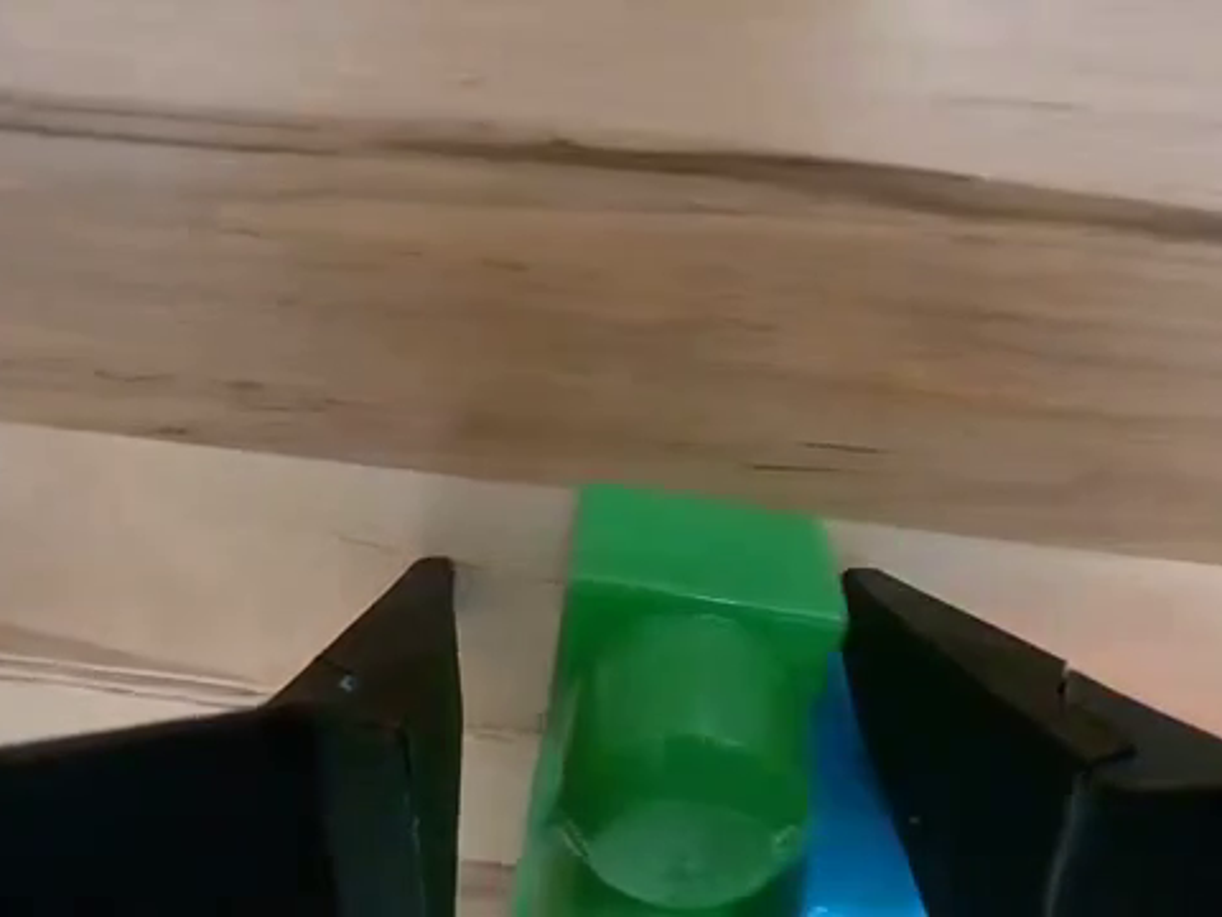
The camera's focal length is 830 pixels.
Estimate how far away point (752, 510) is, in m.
0.105
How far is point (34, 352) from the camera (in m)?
0.098
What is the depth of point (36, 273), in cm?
9.2
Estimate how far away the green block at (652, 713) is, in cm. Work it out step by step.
Physical size ≈ 2.9 cm
Edge pixels: (552, 697), (806, 738)
Size in pixels = √((806 − 552)² + (738 − 697)²) = 257 px
Depth = focal length × physical size ÷ size in pixels = 830 × 2.9 ÷ 257 = 9.4 cm
